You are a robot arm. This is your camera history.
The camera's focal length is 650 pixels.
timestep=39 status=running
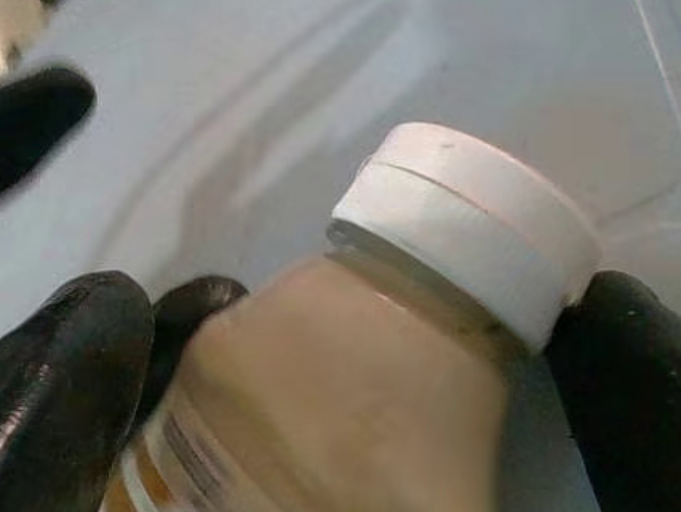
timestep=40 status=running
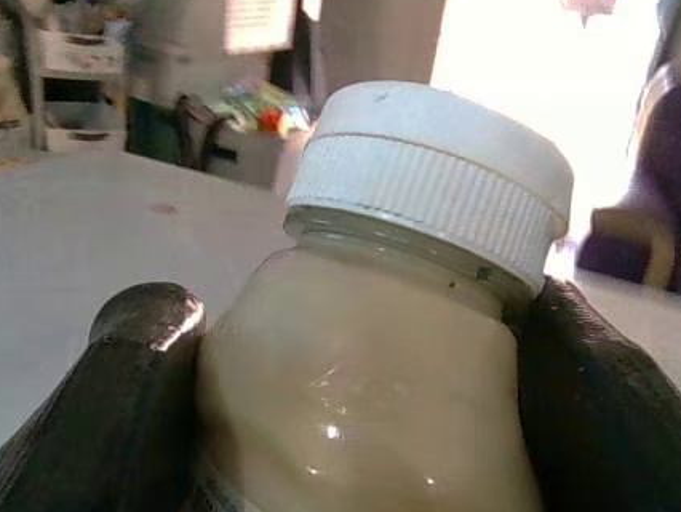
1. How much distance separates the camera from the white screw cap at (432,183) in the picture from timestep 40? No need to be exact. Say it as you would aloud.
Three inches
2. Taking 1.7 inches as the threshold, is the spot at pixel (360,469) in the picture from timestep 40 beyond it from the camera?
Yes
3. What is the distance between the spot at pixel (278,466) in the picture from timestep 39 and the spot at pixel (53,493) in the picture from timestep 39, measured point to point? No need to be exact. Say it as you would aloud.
One inch
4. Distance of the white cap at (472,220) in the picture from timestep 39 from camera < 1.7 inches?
No
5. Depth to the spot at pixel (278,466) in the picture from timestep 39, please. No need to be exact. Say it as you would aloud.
Three inches
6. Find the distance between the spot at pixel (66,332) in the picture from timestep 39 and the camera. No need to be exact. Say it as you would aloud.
Three inches
